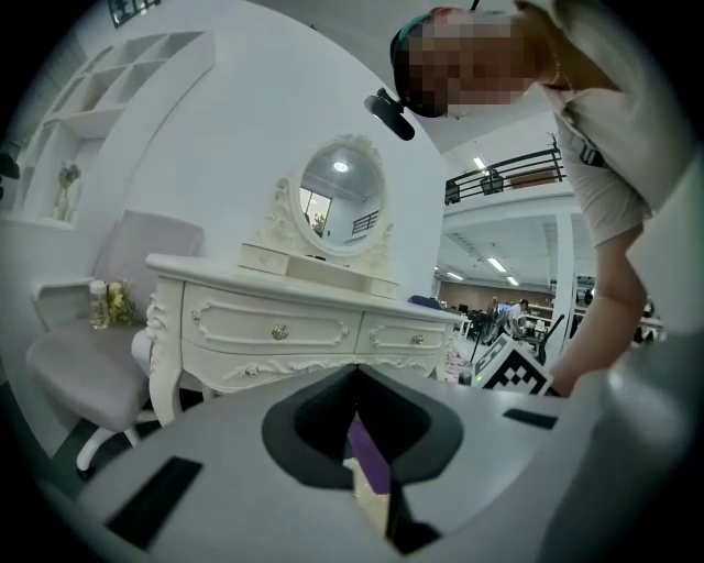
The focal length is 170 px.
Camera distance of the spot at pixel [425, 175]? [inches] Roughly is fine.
40 in
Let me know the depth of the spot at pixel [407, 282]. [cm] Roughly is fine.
100 cm
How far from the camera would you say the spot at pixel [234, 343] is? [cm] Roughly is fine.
26 cm
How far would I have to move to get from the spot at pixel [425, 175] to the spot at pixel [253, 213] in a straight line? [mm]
1145 mm
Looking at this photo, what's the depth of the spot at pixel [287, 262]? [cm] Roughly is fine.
58 cm
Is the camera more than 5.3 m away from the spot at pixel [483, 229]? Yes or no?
No
